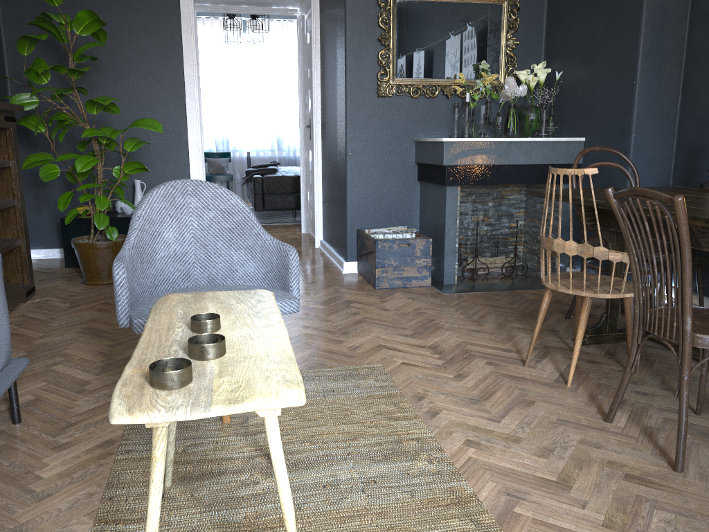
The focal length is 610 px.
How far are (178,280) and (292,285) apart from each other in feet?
1.47

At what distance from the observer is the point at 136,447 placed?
6.39 ft

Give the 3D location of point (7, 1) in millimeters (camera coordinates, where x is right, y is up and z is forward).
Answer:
(-2670, 2111, 4731)

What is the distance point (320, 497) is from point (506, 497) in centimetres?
51

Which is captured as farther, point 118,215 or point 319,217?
point 319,217

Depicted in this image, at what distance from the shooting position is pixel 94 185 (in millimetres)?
3907

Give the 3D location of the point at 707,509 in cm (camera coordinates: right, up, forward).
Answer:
(93, -62, 162)

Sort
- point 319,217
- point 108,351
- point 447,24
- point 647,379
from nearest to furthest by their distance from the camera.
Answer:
point 647,379
point 108,351
point 447,24
point 319,217

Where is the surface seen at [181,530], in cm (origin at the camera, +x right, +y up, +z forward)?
(-43, -64, 153)

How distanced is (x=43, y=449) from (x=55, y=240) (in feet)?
12.0

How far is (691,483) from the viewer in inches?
68.6

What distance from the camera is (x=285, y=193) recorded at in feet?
23.9

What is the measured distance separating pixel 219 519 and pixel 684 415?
4.41ft

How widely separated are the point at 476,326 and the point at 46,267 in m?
3.43

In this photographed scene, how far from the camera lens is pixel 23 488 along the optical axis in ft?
5.67

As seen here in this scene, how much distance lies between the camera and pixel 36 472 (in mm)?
1812

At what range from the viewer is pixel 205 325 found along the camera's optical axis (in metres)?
1.32

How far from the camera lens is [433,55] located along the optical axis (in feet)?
14.3

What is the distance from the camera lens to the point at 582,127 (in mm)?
4106

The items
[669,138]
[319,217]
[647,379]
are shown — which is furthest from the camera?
[319,217]

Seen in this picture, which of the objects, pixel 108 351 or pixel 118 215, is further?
pixel 118 215

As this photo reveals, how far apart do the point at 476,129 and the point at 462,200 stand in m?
0.53

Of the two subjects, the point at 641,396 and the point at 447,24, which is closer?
the point at 641,396
